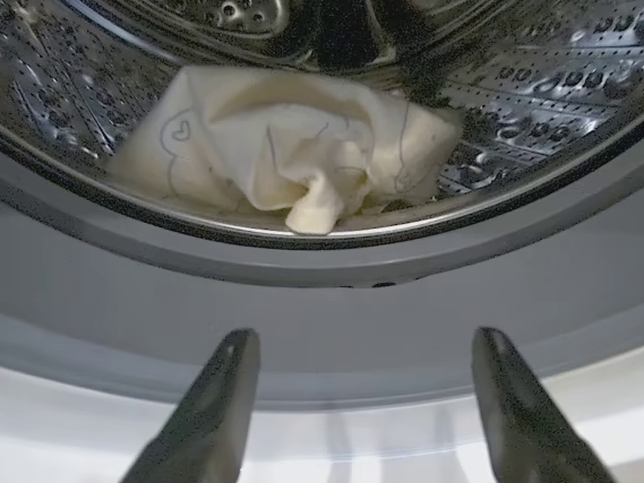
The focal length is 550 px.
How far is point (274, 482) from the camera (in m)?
0.282
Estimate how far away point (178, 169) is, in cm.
26.1
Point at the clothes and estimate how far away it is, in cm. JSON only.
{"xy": [285, 156], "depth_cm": 26.2}
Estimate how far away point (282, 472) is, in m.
0.279
